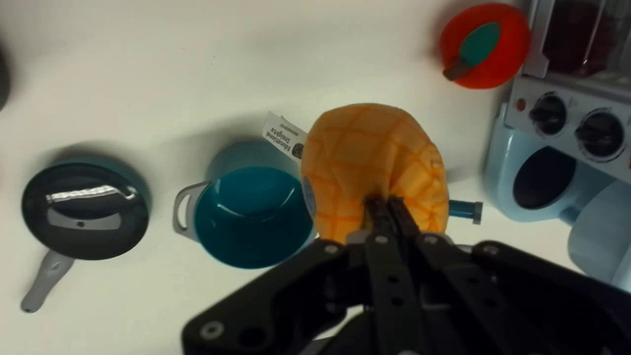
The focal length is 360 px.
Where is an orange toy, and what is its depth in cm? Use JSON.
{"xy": [371, 154], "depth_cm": 17.6}
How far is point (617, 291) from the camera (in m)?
0.100
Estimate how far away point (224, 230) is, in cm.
38.6
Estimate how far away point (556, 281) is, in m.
0.104
